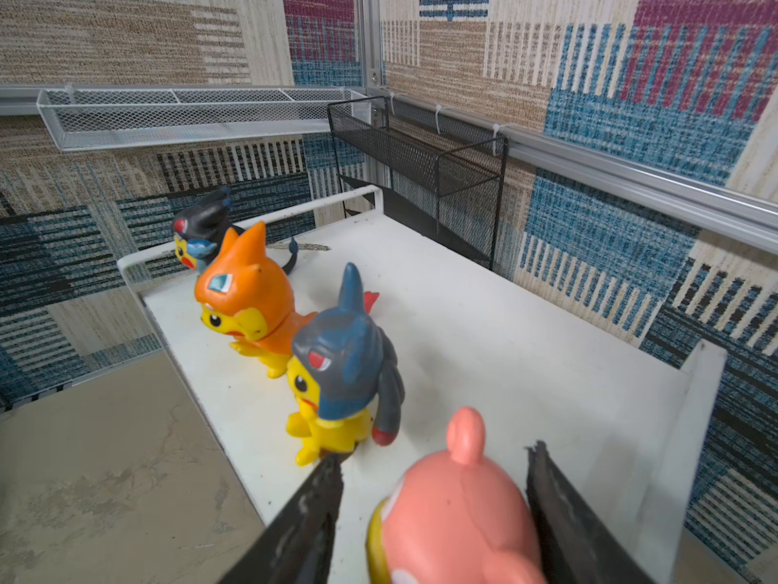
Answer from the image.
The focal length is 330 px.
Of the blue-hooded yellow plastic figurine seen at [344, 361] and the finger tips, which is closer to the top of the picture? The blue-hooded yellow plastic figurine seen at [344, 361].
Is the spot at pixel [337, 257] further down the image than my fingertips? No.
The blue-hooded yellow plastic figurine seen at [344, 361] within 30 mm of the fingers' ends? No.
